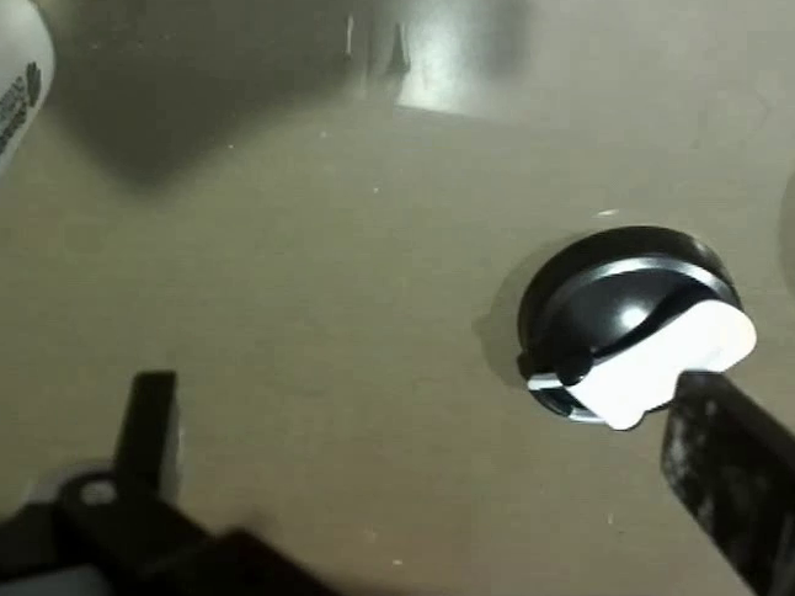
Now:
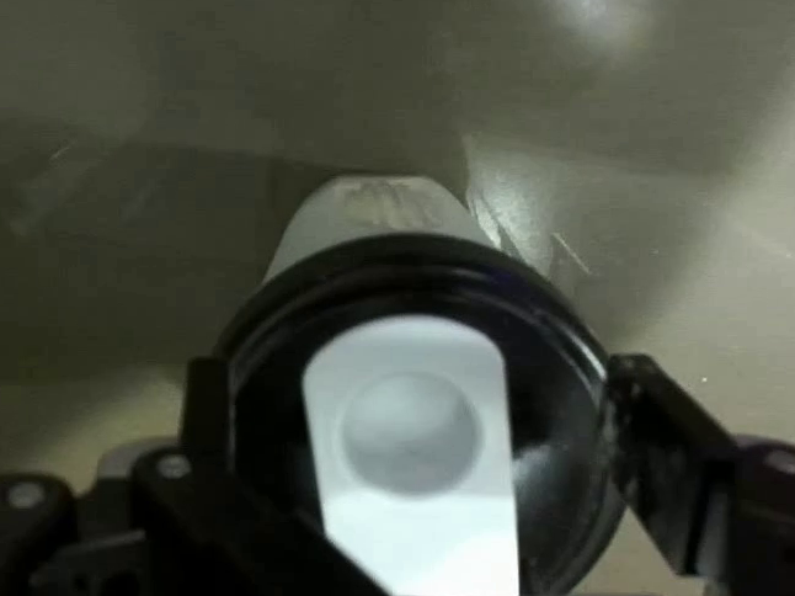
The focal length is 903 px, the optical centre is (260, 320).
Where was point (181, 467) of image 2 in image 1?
on the gripper
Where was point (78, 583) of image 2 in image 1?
on the gripper
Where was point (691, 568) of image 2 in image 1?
on the gripper
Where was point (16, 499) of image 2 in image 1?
on the gripper
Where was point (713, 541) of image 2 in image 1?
on the gripper
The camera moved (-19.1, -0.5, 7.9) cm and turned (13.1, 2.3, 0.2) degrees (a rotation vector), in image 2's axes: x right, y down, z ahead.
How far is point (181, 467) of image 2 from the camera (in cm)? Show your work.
Same point in image 1: it moves with the camera, so can't triangulate
Depth by eye ≈ 12.3 cm
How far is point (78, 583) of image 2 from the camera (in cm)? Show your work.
Same point in image 1: it moves with the camera, so can't triangulate
Depth by eye ≈ 11.3 cm
